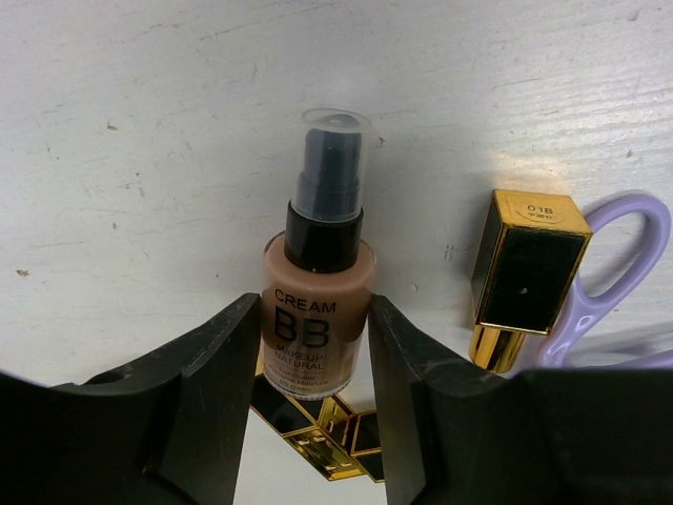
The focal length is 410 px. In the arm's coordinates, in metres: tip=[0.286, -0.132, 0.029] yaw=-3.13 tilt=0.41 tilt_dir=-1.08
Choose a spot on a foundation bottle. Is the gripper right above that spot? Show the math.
Foundation bottle: at (319, 289)
Going straight down, the gripper lands at: (313, 302)
Gap right in the picture ≈ 0.007 m
Gap up in the picture ≈ 0.022 m
Picture right, in the arm's axes = (cos(yaw), sin(yaw)) = (cos(-3.13), sin(-3.13)) = (-1.000, -0.012)
Picture up, in the arm's axes = (-sin(yaw), cos(yaw)) = (0.012, -1.000)
Move = gap right × picture right + gap up × picture up = 0.007 × (-1.000, -0.012) + 0.022 × (0.012, -1.000) = (-0.007, -0.022) m
Target = tip + move = (0.286, -0.132) + (-0.007, -0.022) = (0.279, -0.154) m
Distance to move = √((-0.007)² + (-0.022)²) = 0.023 m
Lined up (within 0.02 m)? 0.023 ≥ 0.02, so no
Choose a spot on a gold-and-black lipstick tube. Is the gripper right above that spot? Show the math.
Gold-and-black lipstick tube: at (525, 268)
Going straight down, the gripper lands at: (313, 302)
Gap right in the picture ≈ 0.063 m
Gap up in the picture ≈ 0.028 m
Picture right, in the arm's axes = (cos(yaw), sin(yaw)) = (cos(-3.13), sin(-3.13)) = (-1.000, -0.012)
Picture up, in the arm's axes = (-sin(yaw), cos(yaw)) = (0.012, -1.000)
Move = gap right × picture right + gap up × picture up = 0.063 × (-1.000, -0.012) + 0.028 × (0.012, -1.000) = (-0.063, -0.029) m
Target = tip + move = (0.286, -0.132) + (-0.063, -0.029) = (0.223, -0.161) m
Distance to move = √((-0.063)² + (-0.029)²) = 0.069 m
Lined up (within 0.02 m)? 0.069 ≥ 0.02, so no
